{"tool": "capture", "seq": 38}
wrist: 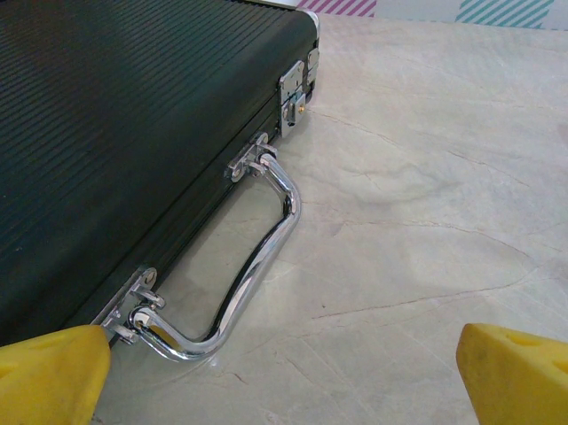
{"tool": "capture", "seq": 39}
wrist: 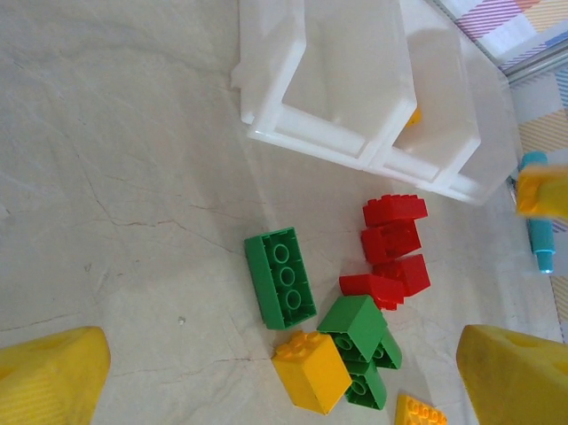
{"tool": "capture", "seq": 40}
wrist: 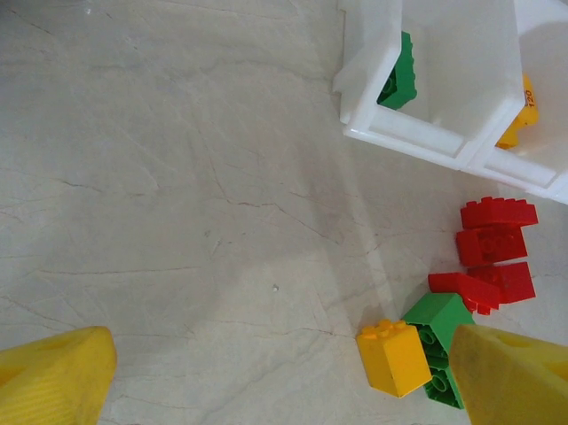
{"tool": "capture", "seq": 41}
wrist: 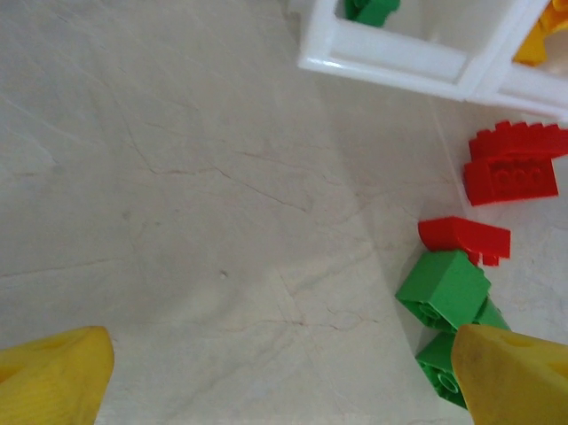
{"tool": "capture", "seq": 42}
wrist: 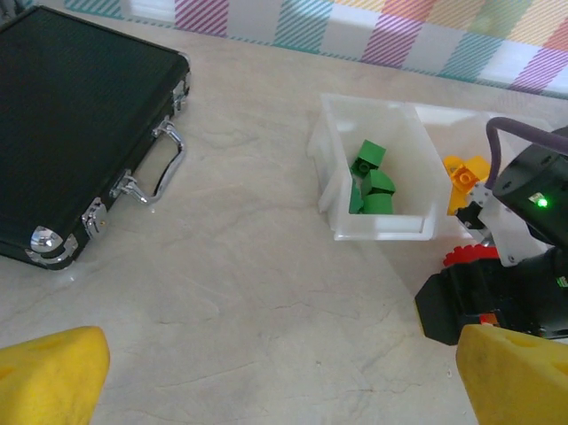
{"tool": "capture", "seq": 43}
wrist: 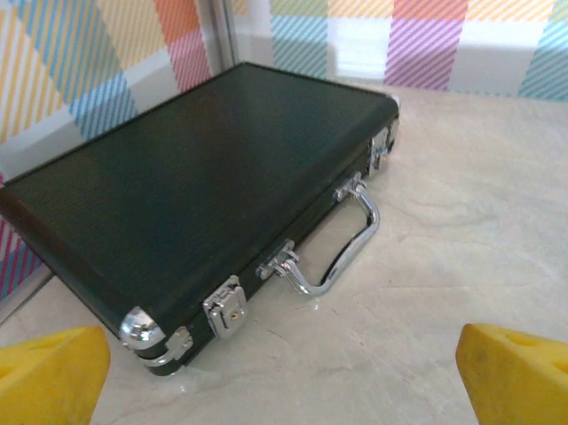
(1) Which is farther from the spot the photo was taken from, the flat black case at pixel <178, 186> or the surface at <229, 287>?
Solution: The flat black case at pixel <178, 186>.
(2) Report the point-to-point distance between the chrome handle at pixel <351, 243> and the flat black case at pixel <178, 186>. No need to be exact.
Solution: 14 cm.
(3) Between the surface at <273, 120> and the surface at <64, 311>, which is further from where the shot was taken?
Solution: The surface at <273, 120>.
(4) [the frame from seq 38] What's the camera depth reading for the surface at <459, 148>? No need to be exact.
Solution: 23 cm.
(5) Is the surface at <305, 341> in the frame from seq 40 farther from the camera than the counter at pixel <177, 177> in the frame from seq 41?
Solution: Yes.
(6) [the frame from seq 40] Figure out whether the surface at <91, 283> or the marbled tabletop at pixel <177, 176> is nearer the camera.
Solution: The surface at <91, 283>.
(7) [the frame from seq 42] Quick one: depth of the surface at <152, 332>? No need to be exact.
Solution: 31 cm.
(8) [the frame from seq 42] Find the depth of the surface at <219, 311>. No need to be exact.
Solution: 33 cm.
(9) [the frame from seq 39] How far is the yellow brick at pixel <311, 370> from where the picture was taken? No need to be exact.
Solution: 22 cm.
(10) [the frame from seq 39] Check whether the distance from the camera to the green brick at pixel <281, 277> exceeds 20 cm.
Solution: Yes.
